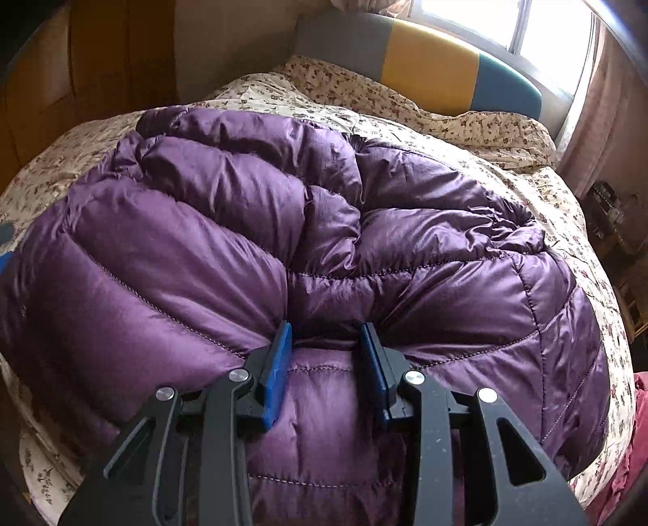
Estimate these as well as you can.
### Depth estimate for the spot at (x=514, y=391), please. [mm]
Approximately 81 millimetres

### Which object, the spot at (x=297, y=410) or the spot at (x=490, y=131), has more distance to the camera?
The spot at (x=490, y=131)

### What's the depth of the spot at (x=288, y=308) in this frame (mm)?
Approximately 125 millimetres

